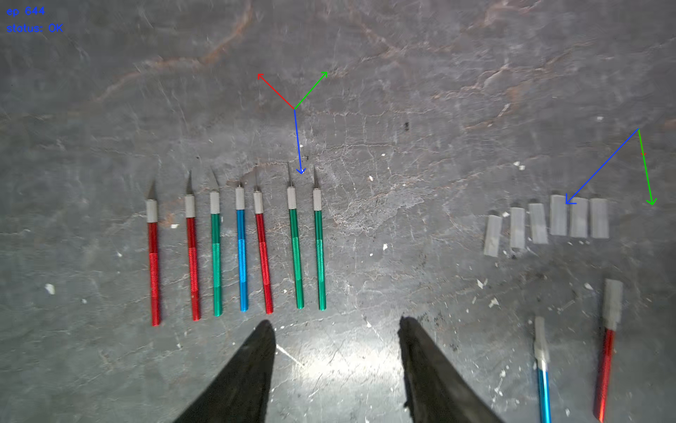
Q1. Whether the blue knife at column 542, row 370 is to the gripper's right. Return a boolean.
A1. true

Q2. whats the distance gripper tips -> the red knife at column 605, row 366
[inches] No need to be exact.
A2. 14

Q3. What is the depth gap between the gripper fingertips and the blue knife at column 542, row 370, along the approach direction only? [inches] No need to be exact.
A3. 3

